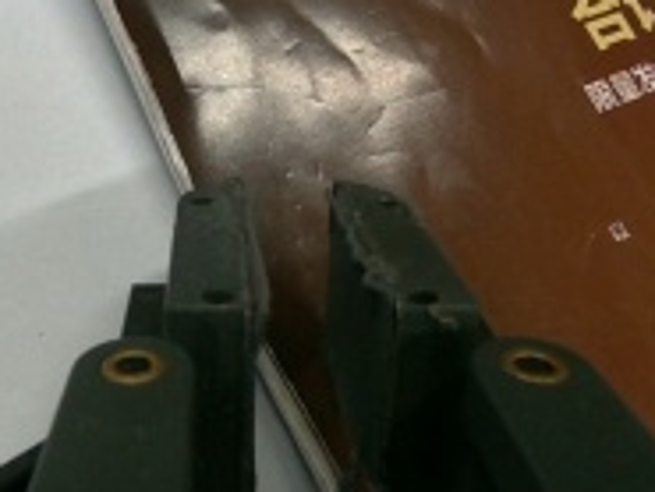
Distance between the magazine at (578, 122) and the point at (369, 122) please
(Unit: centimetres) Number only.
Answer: 4.4
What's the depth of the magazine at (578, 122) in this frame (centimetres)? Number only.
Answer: 14.2
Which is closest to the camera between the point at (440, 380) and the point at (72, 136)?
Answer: point at (440, 380)
